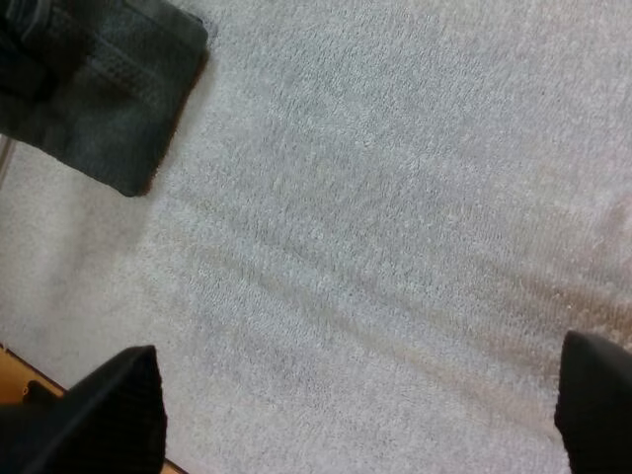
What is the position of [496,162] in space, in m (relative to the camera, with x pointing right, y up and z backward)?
(0.103, 0.050, -0.359)

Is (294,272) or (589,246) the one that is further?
(294,272)

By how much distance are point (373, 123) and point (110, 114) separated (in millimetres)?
215

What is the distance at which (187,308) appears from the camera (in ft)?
1.488

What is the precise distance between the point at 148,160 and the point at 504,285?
0.969ft

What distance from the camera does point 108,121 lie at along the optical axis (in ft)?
1.561

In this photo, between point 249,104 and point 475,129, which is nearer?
point 475,129

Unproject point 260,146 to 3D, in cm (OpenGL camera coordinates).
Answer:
(-4.7, 7.4, -44.5)

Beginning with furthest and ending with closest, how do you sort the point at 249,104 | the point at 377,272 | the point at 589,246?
the point at 249,104 > the point at 377,272 > the point at 589,246

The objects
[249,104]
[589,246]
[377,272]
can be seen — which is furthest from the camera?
[249,104]

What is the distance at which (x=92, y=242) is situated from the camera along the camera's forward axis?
0.511 metres

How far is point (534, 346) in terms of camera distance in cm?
33.2

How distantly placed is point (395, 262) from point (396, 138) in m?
0.082

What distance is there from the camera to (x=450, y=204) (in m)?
0.368

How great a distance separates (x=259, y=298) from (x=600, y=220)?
0.734 feet

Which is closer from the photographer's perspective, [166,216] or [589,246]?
[589,246]

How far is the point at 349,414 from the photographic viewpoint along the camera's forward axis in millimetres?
378

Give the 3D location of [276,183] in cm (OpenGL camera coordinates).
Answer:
(-3.4, 4.6, -43.3)

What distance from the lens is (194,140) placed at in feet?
1.560

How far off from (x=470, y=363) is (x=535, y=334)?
0.040 m

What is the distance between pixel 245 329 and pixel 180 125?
0.177 m

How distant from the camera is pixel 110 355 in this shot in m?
0.483

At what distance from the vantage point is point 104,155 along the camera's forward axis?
0.479 m
